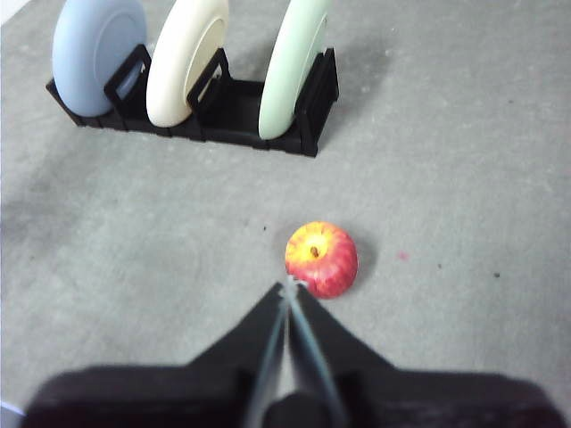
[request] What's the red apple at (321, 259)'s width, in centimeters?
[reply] 7.3
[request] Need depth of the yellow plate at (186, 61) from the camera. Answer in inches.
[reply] 17.6
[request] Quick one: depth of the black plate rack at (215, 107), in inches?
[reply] 23.2
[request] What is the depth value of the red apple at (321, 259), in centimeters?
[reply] 37.2
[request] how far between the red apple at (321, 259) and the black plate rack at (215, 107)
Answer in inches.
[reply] 12.8
